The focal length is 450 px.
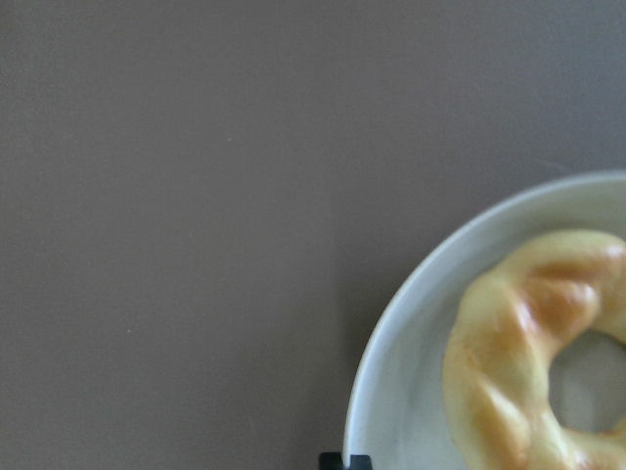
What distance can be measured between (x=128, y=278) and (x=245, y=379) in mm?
57

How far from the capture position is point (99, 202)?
0.17m

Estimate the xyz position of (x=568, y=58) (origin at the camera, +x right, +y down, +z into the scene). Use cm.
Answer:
(10.0, -7.0, 17.7)

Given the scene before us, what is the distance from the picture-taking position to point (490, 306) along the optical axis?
0.14 m

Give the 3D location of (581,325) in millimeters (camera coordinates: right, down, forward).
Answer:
(82, 27, 139)

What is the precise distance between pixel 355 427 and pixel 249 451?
39mm

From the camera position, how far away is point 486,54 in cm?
17.7

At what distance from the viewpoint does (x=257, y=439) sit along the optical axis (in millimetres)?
164

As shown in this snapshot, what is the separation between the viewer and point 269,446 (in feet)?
0.54

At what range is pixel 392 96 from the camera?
17.6 centimetres

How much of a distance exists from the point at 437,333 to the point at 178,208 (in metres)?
0.11

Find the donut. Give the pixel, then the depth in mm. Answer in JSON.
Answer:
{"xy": [528, 363], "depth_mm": 134}

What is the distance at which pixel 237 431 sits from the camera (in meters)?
0.16

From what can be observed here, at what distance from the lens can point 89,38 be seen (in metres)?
0.18

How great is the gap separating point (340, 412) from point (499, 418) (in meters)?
0.06
